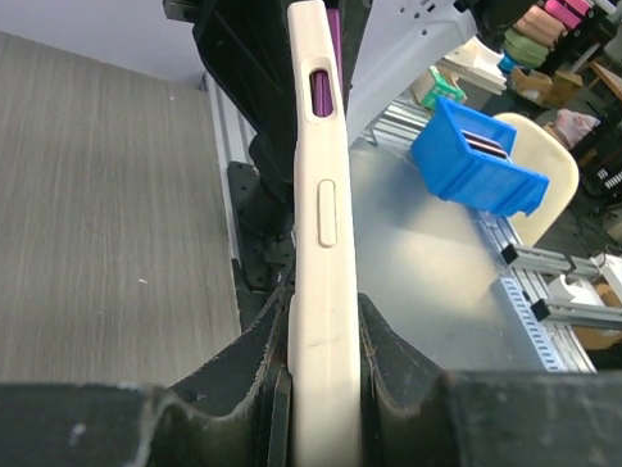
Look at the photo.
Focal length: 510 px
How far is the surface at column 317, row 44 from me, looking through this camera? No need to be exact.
14 cm, roughly.
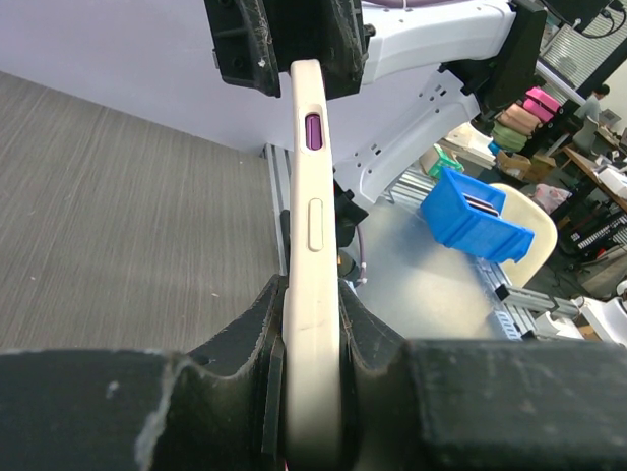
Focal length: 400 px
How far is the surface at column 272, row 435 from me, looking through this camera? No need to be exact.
7 cm, roughly.
